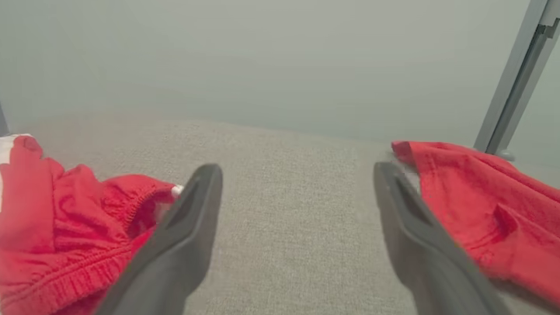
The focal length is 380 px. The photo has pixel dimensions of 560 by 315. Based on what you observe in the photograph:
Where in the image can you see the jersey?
(507, 223)

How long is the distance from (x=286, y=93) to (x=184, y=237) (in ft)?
2.077

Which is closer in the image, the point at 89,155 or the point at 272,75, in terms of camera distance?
the point at 89,155

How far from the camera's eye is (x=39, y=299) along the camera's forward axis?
0.174 metres

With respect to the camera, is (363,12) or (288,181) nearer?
(288,181)

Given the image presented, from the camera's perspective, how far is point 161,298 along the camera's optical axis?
6.9 cm

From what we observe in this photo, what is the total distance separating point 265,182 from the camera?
335 mm

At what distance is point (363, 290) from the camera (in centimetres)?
24.1

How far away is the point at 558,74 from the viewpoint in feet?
2.112

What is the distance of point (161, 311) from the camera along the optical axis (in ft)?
0.224

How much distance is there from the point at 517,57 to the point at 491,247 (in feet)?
1.675

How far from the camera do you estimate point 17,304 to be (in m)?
0.168

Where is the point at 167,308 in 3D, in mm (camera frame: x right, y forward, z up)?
(-20, 70, -27)

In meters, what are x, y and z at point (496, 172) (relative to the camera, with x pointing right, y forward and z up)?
(0.196, 0.333, -0.014)

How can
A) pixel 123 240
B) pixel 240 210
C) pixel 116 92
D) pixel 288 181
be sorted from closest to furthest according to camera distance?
1. pixel 123 240
2. pixel 240 210
3. pixel 288 181
4. pixel 116 92

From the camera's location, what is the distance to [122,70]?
2.297ft

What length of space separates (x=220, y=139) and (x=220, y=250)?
0.575ft

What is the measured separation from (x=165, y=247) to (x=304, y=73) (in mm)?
625
